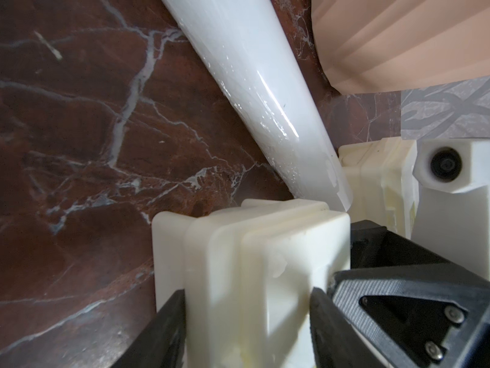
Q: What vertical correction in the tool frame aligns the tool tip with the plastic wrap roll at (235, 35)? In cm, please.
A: 10.5 up
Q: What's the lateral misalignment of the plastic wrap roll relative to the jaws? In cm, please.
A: 0.7 left
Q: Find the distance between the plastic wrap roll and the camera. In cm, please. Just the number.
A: 11.7
